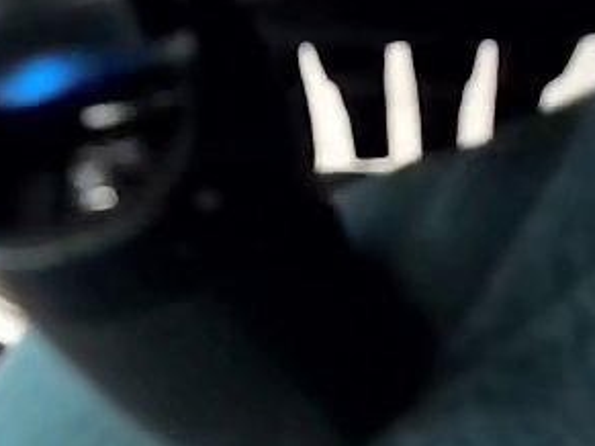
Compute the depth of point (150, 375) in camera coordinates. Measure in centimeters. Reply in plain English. Along the camera's viewing axis, point (150, 375) is 7.5 centimeters out.
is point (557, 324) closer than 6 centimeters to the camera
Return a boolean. False
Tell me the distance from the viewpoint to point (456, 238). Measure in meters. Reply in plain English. The range from the camera to point (456, 238) is 0.098 meters.
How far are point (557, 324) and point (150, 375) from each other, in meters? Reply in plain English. Taking depth into account, point (557, 324) and point (150, 375) are 0.053 meters apart.
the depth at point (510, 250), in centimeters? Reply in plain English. Point (510, 250) lies at roughly 9.2 centimeters from the camera.
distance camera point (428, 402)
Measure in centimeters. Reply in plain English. Point (428, 402) appears at a camera distance of 8.6 centimeters.
